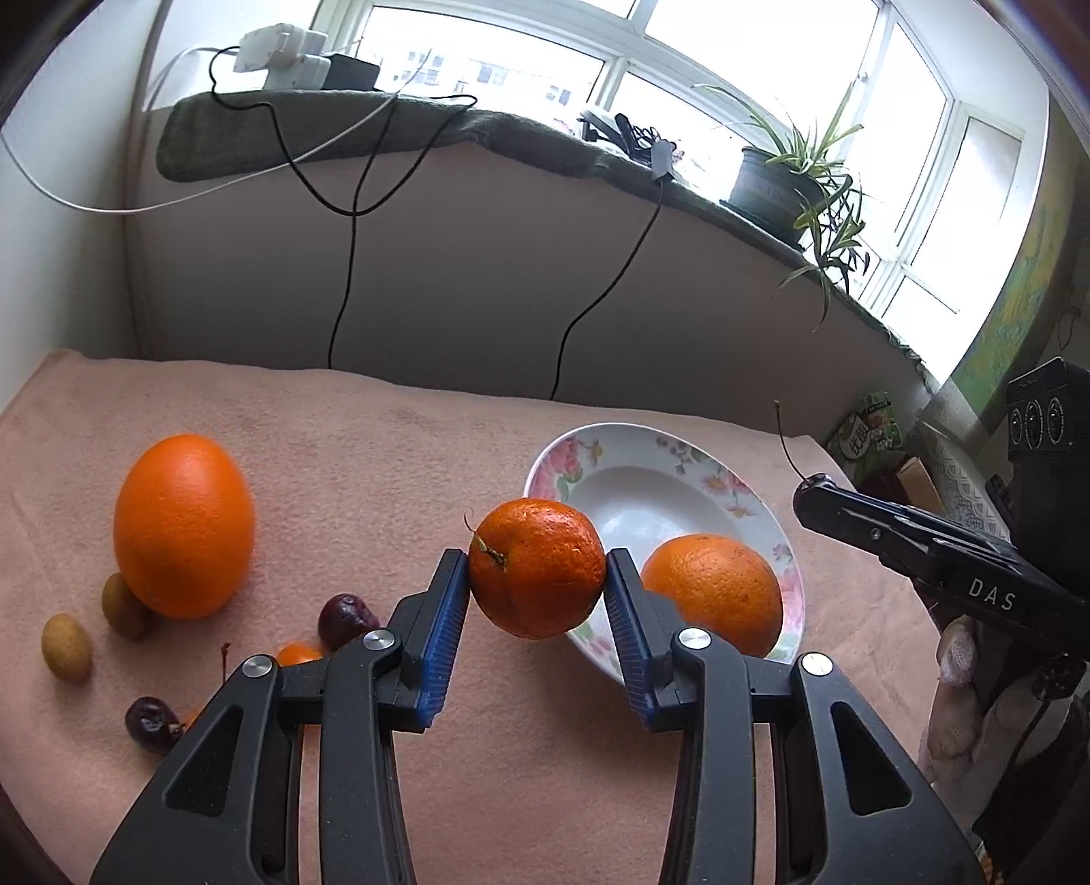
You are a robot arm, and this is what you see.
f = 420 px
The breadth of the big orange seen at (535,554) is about 3.6 centimetres.
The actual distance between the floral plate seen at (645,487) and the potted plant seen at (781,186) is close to 47.9 centimetres.
